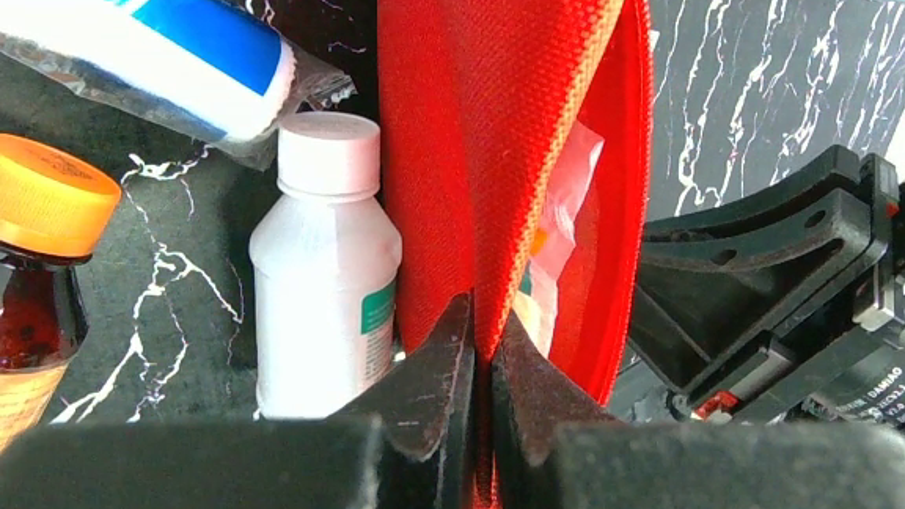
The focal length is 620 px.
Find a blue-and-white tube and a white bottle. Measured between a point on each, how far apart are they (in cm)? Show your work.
Blue-and-white tube: pixel (142, 24), depth ≈ 12.8 cm
White bottle: pixel (322, 267), depth ≈ 17.4 cm
Difference in the image plane ≈ 6.0 cm
Depth difference = 17.4 - 12.8 = 4.6 cm
Distance = sqrt(difference in the image plane^2 + depth difference^2) = sqrt(6.0^2 + 4.6^2) = 7.6 cm
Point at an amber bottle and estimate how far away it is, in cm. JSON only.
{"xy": [40, 259], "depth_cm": 13.0}
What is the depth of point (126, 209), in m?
0.171
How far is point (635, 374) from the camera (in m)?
0.447
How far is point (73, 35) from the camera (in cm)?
12.2
